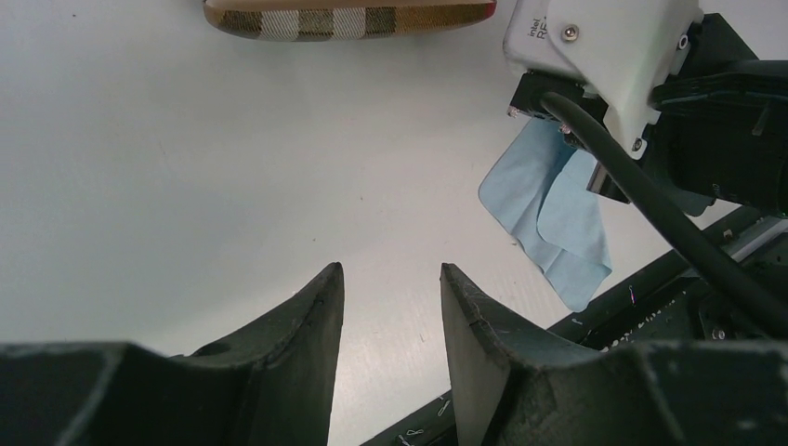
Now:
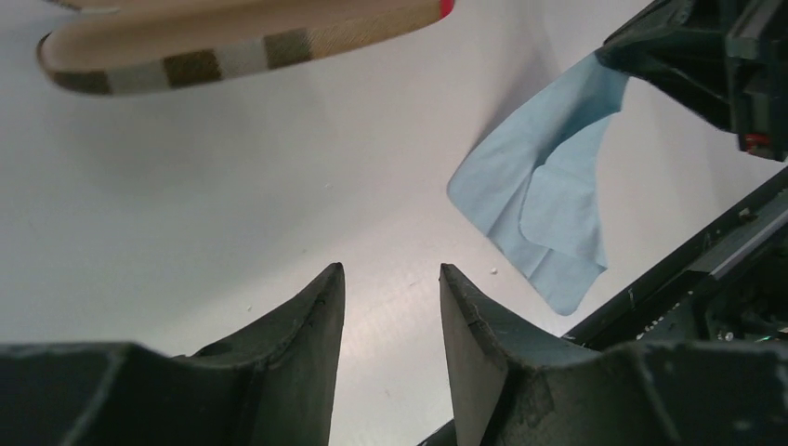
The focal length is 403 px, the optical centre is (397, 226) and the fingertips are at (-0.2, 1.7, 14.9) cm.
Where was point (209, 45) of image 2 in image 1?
[329, 8]
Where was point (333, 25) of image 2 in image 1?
[413, 8]
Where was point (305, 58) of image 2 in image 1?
[390, 30]
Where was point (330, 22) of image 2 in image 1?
[411, 6]
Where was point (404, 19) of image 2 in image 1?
[461, 12]
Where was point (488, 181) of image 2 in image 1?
[511, 188]
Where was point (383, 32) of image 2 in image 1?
[445, 19]
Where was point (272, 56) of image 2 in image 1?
[369, 25]
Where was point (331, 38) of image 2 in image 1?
[410, 18]
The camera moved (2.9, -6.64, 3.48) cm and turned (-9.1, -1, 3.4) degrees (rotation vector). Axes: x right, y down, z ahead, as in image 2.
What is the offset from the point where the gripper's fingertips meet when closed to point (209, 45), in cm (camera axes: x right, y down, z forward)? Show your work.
In image 1: (329, 8)
Lens distortion: small
With the camera's turn undone = (329, 8) rotated by (9.1, 1, -3.4) degrees = (313, -77)
Disparity in y = -77 - 45 = -122 px
Pixels from centre = -77 - 226 = -303 px
Depth = (focal length × move down - pixels from centre × move ahead) / disparity = (403 × (-6.64) - (-303) × 3.48) / (-122) = (-2675.92 - (-1054.44)) / (-122) = -1621.48 / (-122) = 13.3 cm
Right of the camera = (x - centre x) × depth / focal length = (209 - 397) × 13.3 / 403 = -6.2 cm
Down from the camera = (y - centre y) × depth / focal length = (45 - 226) × 13.3 / 403 = -6.0 cm
From the fingertips = (right, down, depth) - fingertips = (-6.2, -6.0, 13.3) - (-0.2, 1.7, 14.9) = (-6.0, -7.7, -1.6) cm
Between the fingers? no
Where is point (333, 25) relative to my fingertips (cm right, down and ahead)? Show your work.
In image 1: (413, 8)
Lens distortion: small
With the camera's turn undone = (413, 8) rotated by (9.1, 1, -3.4) degrees = (406, -84)
Disparity in y = -84 - 25 = -109 px
Pixels from centre = -84 - 226 = -310 px
Depth = (focal length × move down - pixels from centre × move ahead) / disparity = (403 × (-6.64) - (-310) × 3.48) / (-109) = (-2675.92 - (-1078.8)) / (-109) = -1597.12 / (-109) = 14.7 cm
Right of the camera = (x - centre x) × depth / focal length = (333 - 397) × 14.7 / 403 = -2.3 cm
Down from the camera = (y - centre y) × depth / focal length = (25 - 226) × 14.7 / 403 = -7.3 cm
From the fingertips = (right, down, depth) - fingertips = (-2.3, -7.3, 14.7) - (-0.2, 1.7, 14.9) = (-2.1, -9.0, -0.2) cm
Between the fingers? no
